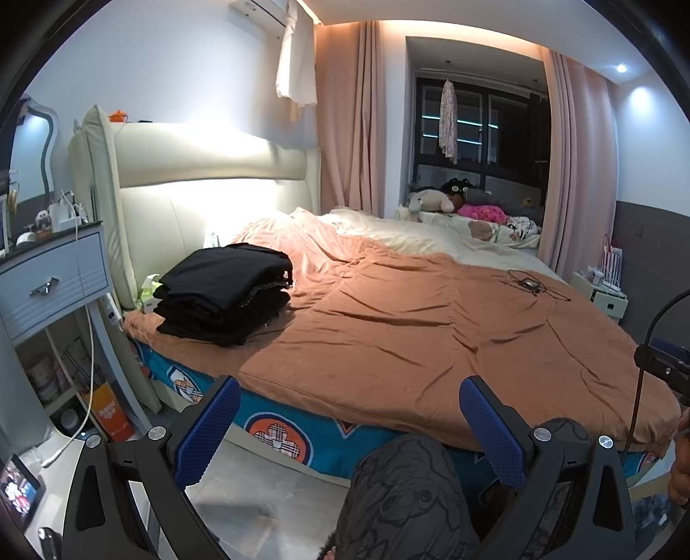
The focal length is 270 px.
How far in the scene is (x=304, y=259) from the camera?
3.190 feet

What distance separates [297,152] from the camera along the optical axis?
157.0 cm

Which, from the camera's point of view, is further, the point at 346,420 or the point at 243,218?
the point at 243,218

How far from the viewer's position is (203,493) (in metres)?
0.490

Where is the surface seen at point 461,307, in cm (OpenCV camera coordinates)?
(34.7, 2.7, 74.9)

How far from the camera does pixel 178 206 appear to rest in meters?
0.787

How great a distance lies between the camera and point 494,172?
2145 mm

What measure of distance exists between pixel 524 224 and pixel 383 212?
110.1cm

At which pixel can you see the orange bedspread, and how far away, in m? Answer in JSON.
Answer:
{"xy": [431, 328], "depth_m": 0.637}

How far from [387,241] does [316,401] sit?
3.325ft

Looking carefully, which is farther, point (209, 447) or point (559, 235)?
point (559, 235)

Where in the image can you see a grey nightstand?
[52,280]

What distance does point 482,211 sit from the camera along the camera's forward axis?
179.7 cm

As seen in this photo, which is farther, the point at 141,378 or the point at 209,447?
the point at 141,378

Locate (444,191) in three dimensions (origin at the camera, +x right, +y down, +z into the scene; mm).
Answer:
(920, -1003, 2216)

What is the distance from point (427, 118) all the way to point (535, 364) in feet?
8.626

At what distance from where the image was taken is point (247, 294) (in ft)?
1.605

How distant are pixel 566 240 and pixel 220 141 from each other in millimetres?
2201

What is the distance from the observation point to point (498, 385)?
0.427 metres
